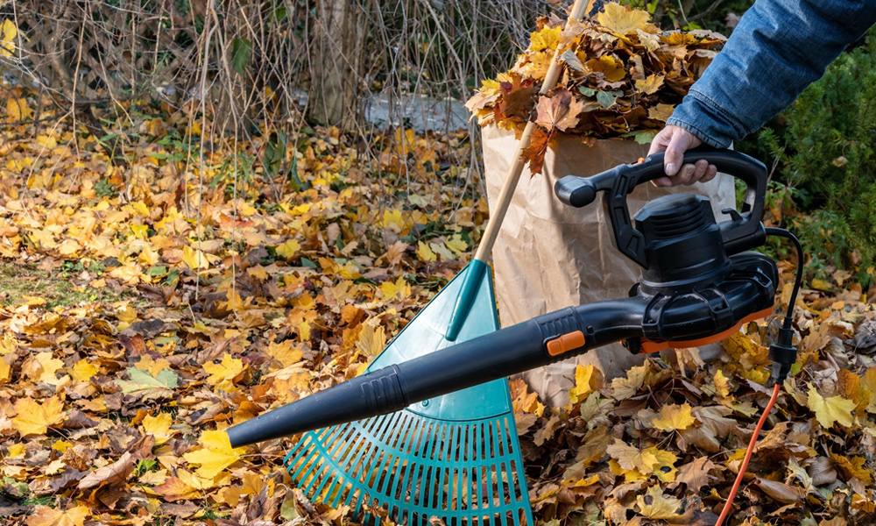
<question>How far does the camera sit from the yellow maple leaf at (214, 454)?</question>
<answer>1.87 m</answer>
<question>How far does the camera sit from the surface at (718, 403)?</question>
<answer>1.91 m</answer>
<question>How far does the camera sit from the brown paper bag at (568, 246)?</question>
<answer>1.88 m</answer>
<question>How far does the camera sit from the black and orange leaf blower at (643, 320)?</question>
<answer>1.55 m</answer>
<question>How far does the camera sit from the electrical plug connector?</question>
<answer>1.65 m</answer>
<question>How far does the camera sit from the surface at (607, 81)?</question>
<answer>1.85 m</answer>
